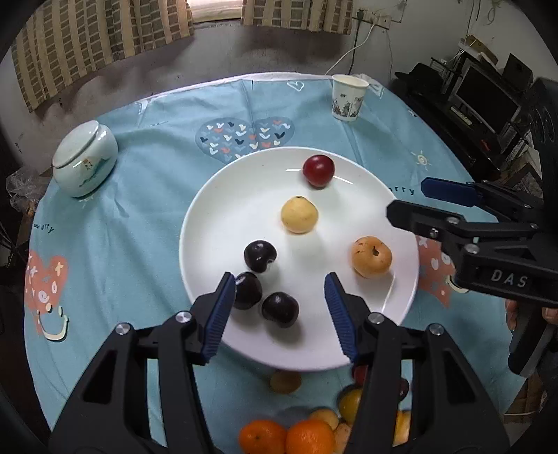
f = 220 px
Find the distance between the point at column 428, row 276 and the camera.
8.7 inches
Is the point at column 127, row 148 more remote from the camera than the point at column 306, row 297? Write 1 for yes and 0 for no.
1
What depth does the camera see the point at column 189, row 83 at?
29.9 inches
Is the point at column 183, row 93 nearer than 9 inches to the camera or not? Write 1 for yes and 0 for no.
0
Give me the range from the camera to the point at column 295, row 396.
6.0 inches
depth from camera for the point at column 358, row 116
15.1 inches
